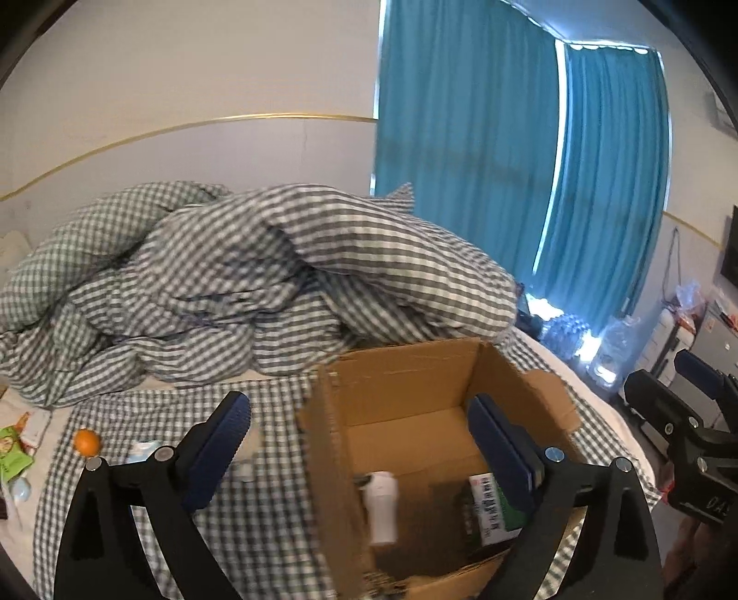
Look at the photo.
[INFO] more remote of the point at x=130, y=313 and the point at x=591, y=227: the point at x=591, y=227
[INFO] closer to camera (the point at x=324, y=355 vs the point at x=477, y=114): the point at x=324, y=355
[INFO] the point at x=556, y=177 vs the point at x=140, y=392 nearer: the point at x=140, y=392
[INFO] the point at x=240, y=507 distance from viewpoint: 11.8 inches
